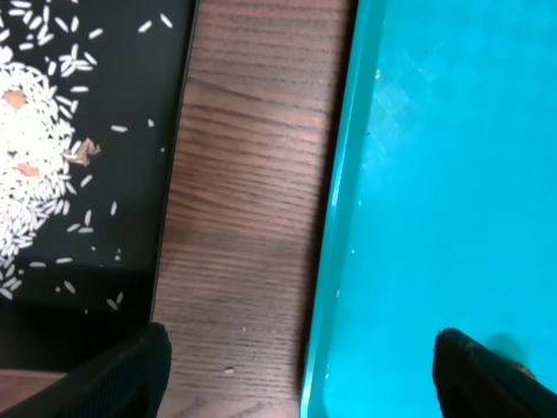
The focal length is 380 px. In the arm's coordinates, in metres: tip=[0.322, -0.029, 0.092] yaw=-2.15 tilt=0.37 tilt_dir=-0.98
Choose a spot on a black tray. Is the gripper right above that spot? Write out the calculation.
Black tray: at (36, 331)
Spot straight below the gripper: (273, 254)
Offset right in the image: about -0.109 m
Offset up in the image: about -0.032 m
Image right, in the arm's axes = (cos(yaw), sin(yaw)) = (cos(-2.15), sin(-2.15)) = (-0.547, -0.837)
Image up, in the arm's axes = (-sin(yaw), cos(yaw)) = (0.837, -0.547)
Move = offset right * image right + offset up * image up = -0.109 * (-0.547, -0.837) + (-0.032) * (0.837, -0.547) = (0.033, 0.109) m
Goal = tip + move = (0.322, -0.029) + (0.033, 0.109) = (0.355, 0.080) m
Distance to move = sqrt(0.033^2 + 0.109^2) = 0.114 m
Lined up (within 0.02 m)? 0.114 >= 0.02, so no
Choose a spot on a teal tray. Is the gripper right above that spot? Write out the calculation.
Teal tray: at (500, 230)
Spot straight below the gripper: (273, 254)
Offset right in the image: about 0.126 m
Offset up in the image: about 0.011 m
Image right, in the arm's axes = (cos(yaw), sin(yaw)) = (cos(-2.15), sin(-2.15)) = (-0.547, -0.837)
Image up, in the arm's axes = (-sin(yaw), cos(yaw)) = (0.837, -0.547)
Move = offset right * image right + offset up * image up = 0.126 * (-0.547, -0.837) + 0.011 * (0.837, -0.547) = (-0.060, -0.111) m
Goal = tip + move = (0.322, -0.029) + (-0.060, -0.111) = (0.262, -0.140) m
Distance to move = sqrt((-0.060)^2 + (-0.111)^2) = 0.126 m
Lined up (within 0.02 m)? 0.126 >= 0.02, so no
